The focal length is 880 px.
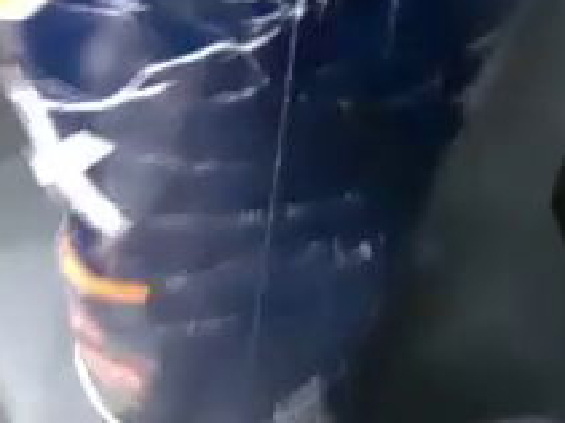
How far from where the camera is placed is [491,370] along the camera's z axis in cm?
21.3

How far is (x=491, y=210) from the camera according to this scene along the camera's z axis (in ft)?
0.768

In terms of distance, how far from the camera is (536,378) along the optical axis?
0.698ft

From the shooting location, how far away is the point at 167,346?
0.444 feet

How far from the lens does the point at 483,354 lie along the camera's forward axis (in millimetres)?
215

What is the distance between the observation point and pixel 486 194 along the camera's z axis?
236 mm
